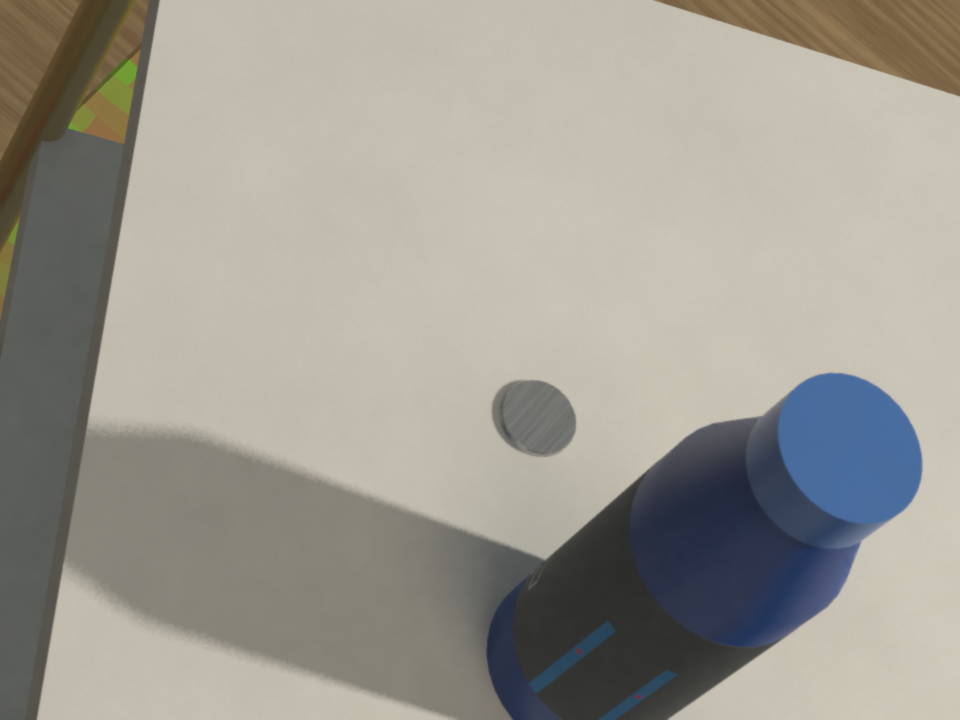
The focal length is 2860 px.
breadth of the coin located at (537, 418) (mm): 18
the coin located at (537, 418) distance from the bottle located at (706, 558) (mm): 115
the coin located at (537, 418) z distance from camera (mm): 649
